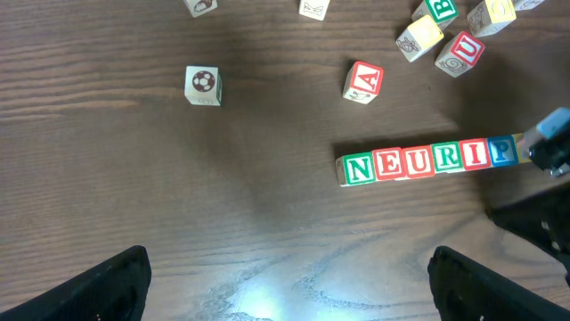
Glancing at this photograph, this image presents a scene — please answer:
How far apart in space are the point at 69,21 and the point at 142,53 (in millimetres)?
84

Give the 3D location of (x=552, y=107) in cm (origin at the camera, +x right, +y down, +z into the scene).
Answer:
(30.7, -6.2, 33.3)

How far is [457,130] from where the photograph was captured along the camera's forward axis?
32.1cm

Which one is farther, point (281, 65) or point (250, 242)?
point (281, 65)

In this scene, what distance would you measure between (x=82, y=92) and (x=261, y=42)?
7.59 inches

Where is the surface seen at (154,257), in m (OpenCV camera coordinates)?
(-0.130, 0.094, 0.281)

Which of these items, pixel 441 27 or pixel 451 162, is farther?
pixel 441 27

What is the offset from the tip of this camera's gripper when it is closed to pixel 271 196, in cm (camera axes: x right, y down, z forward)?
(-1.6, 0.3, 20.1)

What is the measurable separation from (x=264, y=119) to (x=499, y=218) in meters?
0.26

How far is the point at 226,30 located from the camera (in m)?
0.31

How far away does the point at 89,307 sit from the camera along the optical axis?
2.82 inches

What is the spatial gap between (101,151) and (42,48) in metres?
0.13

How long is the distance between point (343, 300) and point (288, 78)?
237 millimetres

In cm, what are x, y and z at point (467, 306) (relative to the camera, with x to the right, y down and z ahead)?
(4.6, 3.7, 7.3)

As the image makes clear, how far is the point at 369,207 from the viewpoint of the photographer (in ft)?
0.99

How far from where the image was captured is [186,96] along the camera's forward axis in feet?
0.91

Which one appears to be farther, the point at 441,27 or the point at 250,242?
the point at 441,27

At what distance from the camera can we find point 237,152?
29.9 cm

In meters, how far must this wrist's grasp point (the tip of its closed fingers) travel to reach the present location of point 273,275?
0.21

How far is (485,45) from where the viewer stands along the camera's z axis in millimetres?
336

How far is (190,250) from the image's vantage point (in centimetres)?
28.4

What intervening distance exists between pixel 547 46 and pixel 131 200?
500 millimetres

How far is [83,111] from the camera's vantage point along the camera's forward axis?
29.2cm

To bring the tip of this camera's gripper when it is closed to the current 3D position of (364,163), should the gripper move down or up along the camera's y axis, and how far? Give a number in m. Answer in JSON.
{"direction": "up", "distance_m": 0.031}

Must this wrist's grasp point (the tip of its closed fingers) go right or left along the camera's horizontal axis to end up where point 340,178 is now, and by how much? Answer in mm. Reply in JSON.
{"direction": "right", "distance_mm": 54}
